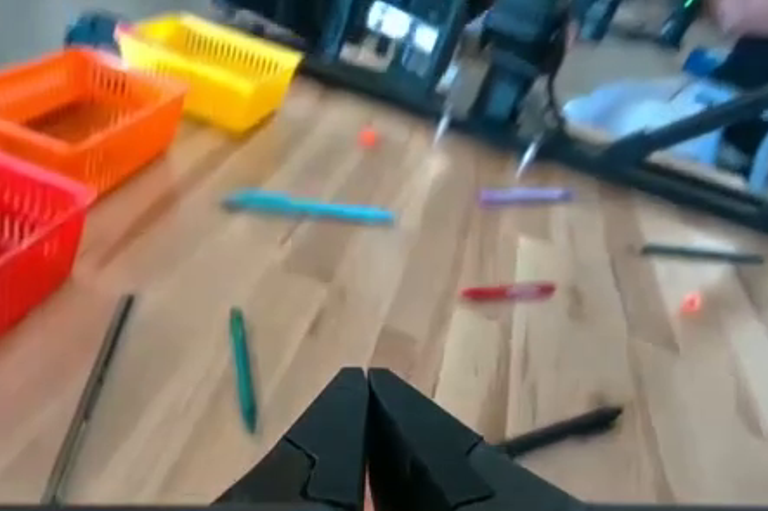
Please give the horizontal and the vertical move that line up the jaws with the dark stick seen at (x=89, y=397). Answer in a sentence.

Correction is 127 mm left and 86 mm down.

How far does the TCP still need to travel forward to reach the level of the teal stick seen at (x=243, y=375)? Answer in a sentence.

The teal stick seen at (x=243, y=375) is 182 mm ahead.

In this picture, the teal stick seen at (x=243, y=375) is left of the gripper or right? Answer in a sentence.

For the teal stick seen at (x=243, y=375), it's left.

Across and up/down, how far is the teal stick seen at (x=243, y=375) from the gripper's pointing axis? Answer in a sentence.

To center the teal stick seen at (x=243, y=375) on the tool axis, the gripper moves 55 mm left and 90 mm down.

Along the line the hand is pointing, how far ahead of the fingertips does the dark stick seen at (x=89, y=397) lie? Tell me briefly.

Around 148 mm to go.

